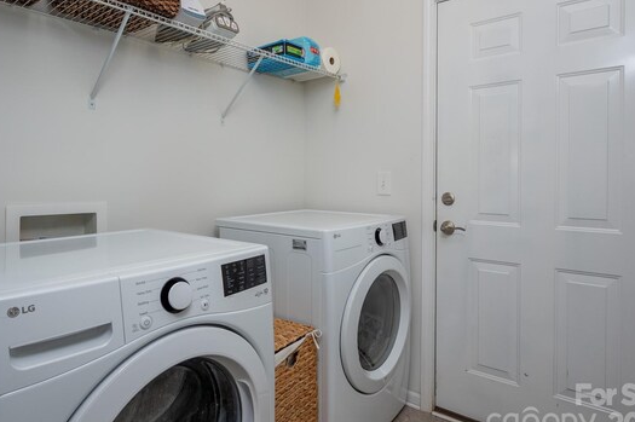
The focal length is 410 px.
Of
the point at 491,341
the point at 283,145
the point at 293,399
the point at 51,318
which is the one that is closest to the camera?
the point at 51,318

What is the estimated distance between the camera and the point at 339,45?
227 cm

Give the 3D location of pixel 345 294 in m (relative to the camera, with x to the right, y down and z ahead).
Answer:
(0.10, 0.31, 1.53)

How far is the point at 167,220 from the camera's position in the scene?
175 centimetres

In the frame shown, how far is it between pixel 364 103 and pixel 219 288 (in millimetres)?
1497

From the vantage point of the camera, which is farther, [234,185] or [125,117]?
[234,185]

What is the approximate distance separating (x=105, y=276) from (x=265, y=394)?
1.81 feet

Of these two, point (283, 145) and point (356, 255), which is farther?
point (283, 145)

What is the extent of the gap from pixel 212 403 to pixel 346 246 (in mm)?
690

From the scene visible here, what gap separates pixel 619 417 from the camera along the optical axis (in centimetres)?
159

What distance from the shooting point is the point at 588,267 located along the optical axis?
1.62m

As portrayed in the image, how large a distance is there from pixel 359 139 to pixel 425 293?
0.87 m

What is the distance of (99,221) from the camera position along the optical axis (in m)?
1.52

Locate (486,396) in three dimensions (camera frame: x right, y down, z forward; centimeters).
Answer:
(77, 84, 188)

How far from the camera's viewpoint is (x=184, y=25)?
1.42m

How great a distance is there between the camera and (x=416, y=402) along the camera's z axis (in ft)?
6.76

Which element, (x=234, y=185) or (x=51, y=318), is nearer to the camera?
(x=51, y=318)

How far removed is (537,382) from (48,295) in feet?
6.03

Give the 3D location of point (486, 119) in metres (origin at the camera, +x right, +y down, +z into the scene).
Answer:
(0.76, -0.41, 1.82)

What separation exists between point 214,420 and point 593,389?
1.47 meters

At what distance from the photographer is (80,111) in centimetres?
145

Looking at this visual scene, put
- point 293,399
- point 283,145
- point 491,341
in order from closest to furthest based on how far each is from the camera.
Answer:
1. point 293,399
2. point 491,341
3. point 283,145

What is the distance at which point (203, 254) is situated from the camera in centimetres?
103
